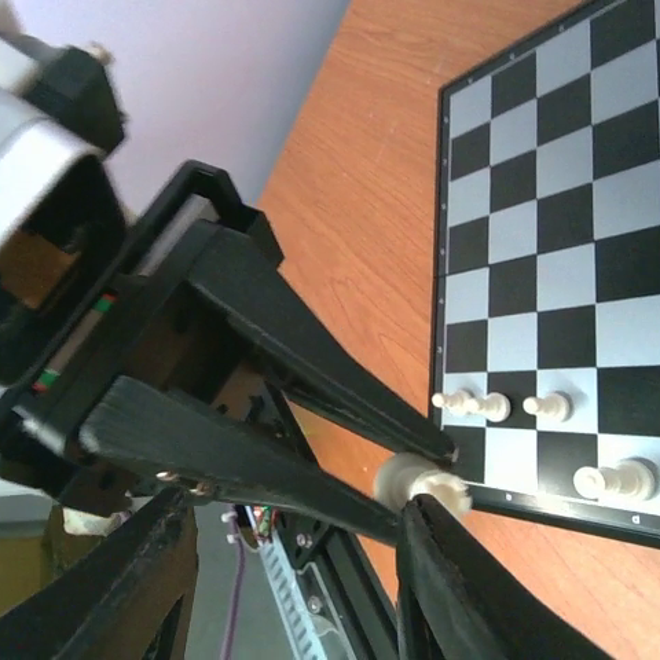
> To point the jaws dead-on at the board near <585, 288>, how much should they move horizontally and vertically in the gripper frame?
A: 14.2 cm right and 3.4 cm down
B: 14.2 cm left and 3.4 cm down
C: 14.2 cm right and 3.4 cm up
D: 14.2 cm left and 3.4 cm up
A: 14.2 cm right and 3.4 cm down
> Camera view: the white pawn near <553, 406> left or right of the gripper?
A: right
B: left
A: right
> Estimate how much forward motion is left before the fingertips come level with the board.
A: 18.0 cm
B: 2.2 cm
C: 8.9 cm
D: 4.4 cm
A: 18.0 cm
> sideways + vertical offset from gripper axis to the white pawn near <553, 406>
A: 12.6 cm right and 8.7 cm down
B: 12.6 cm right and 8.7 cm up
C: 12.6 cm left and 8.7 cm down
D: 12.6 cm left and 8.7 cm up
A: 12.6 cm right and 8.7 cm down
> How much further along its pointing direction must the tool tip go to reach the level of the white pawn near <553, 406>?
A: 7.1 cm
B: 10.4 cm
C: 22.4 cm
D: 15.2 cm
D: 15.2 cm
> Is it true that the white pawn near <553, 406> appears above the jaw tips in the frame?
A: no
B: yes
B: yes
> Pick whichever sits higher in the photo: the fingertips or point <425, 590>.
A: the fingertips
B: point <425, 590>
A: the fingertips
